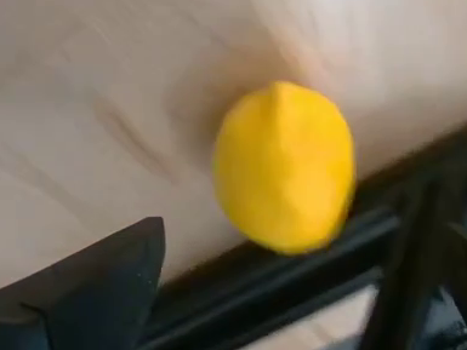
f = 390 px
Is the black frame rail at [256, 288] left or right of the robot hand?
Left
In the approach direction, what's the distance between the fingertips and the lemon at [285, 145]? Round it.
2 cm
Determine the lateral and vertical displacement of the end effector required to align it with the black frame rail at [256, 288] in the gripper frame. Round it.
Left by 2 cm; down by 8 cm
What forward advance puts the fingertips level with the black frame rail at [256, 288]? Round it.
8 cm
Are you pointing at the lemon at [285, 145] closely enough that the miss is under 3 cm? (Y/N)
Y
